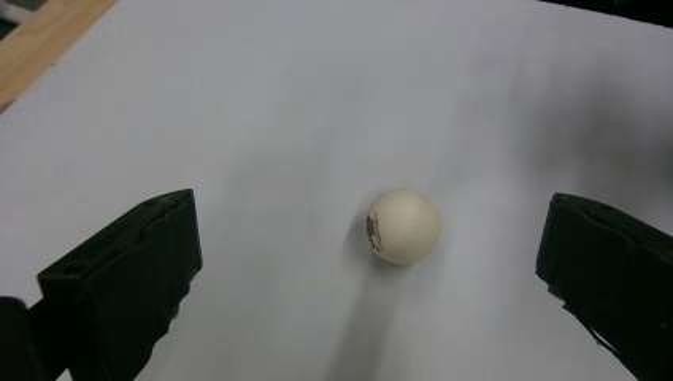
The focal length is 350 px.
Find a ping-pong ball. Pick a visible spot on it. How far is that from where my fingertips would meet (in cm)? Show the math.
Where the fingertips would meet: at (365, 213), depth ≈ 11.4 cm
Ping-pong ball: at (402, 215), depth ≈ 16.7 cm
Forward = object depth - fingertip depth = 16.7 - 11.4 = 5.3 cm
Right of the fingertips ≈ 2.2 cm
Down from the fingertips ≈ 0.4 cm
Total distance = √(forward² + right² + down²) = √(5.3² + 2.2² + 0.4²) = 5.8 cm
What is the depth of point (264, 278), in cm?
19.3
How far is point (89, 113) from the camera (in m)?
0.251
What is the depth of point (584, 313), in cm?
6.7
